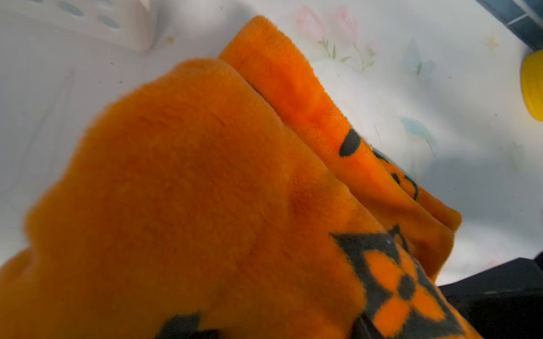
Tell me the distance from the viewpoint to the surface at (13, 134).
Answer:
By my estimate, the surface at (13, 134) is 12.6 centimeters from the camera.
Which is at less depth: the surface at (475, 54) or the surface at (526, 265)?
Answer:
Between the surface at (475, 54) and the surface at (526, 265), the one more in the foreground is the surface at (526, 265).
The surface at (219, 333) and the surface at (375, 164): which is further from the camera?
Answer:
As for the surface at (219, 333) and the surface at (375, 164), the farther away is the surface at (375, 164).
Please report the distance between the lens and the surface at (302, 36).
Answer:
From the viewpoint of this photo, the surface at (302, 36) is 19.0 centimeters away.
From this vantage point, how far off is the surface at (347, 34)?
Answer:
The camera is separated from the surface at (347, 34) by 20.6 centimeters.
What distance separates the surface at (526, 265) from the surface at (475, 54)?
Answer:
As the crow flies, the surface at (526, 265) to the surface at (475, 54) is 25.9 centimeters.
